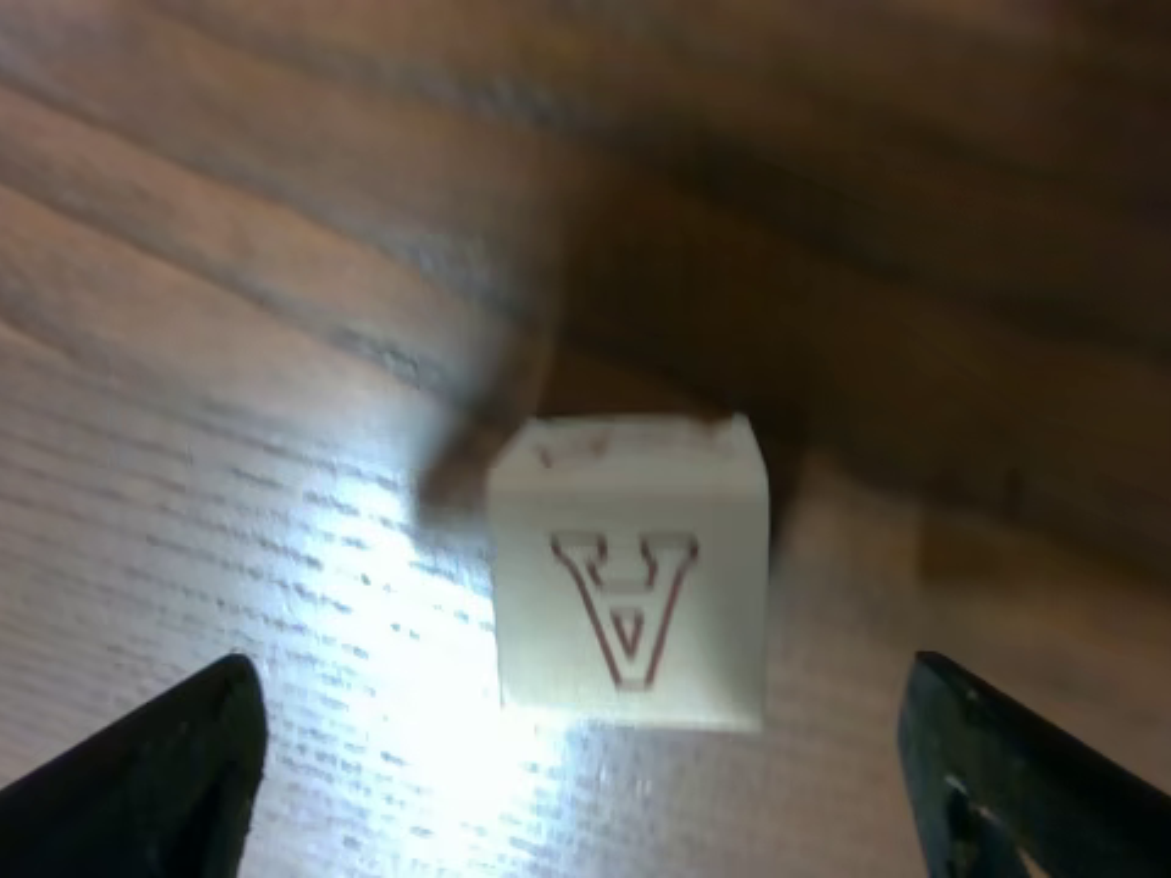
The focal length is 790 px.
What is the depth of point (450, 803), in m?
0.134
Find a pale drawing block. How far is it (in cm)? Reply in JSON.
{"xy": [628, 496], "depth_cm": 8.4}
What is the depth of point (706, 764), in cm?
12.5
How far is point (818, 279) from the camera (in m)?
0.105
